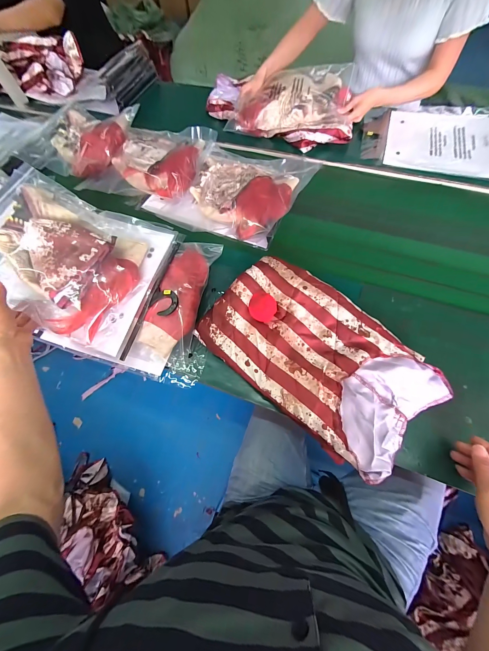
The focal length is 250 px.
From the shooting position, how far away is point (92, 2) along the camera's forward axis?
110.6 cm

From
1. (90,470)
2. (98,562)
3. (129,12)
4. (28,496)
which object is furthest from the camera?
(129,12)

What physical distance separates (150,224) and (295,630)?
0.634m

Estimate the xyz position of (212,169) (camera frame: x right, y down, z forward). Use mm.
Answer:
(-88, -434, 684)

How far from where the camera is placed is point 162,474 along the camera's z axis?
1.093 metres

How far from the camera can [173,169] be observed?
25.94 inches

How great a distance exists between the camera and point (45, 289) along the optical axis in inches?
18.04

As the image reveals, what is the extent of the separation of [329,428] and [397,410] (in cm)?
12.1

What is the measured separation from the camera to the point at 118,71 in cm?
89.6

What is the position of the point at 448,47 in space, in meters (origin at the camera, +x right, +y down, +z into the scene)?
(0.608, -0.828, 0.734)

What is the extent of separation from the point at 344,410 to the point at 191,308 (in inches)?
13.78

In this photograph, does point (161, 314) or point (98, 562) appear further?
point (98, 562)

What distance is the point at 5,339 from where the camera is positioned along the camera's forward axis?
0.392 m

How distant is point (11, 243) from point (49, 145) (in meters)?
0.577

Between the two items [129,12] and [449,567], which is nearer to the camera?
[449,567]

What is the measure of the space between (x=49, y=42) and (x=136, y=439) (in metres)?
1.673

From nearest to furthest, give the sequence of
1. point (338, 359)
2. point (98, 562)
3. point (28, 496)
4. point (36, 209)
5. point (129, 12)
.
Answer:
1. point (28, 496)
2. point (338, 359)
3. point (36, 209)
4. point (98, 562)
5. point (129, 12)

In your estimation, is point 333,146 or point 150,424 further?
point 150,424

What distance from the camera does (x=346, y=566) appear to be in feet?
1.020

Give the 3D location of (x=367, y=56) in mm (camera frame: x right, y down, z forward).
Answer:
(408, -896, 819)

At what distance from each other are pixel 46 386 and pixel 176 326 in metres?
1.224

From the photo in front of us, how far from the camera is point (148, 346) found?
0.526 m

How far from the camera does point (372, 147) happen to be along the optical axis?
29.83 inches
